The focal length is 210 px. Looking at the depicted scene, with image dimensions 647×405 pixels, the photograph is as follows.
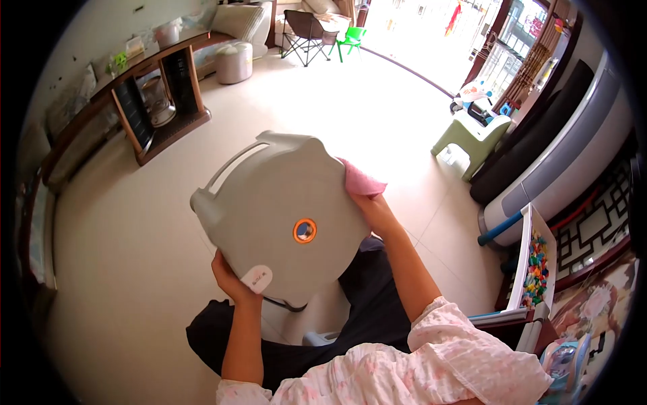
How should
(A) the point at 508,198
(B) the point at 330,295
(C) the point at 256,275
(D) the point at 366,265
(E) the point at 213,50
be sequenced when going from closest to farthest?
(C) the point at 256,275, (D) the point at 366,265, (B) the point at 330,295, (A) the point at 508,198, (E) the point at 213,50

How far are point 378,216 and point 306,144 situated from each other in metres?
0.163

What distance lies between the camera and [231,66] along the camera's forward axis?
1291 mm

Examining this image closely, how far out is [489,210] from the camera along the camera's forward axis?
1084mm

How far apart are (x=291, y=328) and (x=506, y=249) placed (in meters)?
1.490

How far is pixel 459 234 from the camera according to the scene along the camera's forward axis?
1.081m

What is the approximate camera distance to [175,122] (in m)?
1.048

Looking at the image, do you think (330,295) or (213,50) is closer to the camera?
(330,295)

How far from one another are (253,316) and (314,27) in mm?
2153

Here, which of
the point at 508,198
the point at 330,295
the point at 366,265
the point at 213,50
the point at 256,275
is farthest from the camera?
the point at 213,50

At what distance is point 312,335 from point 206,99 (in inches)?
71.86

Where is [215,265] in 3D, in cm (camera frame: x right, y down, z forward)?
(-17.6, 9.3, 27.8)

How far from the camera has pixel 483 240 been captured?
1.064 meters

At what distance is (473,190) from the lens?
4.063 feet

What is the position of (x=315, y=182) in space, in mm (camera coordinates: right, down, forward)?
(-21, -34, 308)

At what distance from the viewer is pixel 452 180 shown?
1.290m

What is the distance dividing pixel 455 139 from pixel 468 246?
2.377 ft

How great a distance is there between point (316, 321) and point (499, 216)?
1174 mm

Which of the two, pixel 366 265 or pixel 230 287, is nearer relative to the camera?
pixel 230 287

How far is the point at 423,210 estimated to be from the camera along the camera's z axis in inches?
44.04

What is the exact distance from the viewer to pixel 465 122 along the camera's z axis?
1359mm

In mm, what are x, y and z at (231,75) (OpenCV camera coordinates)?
(-828, -1105, 1372)
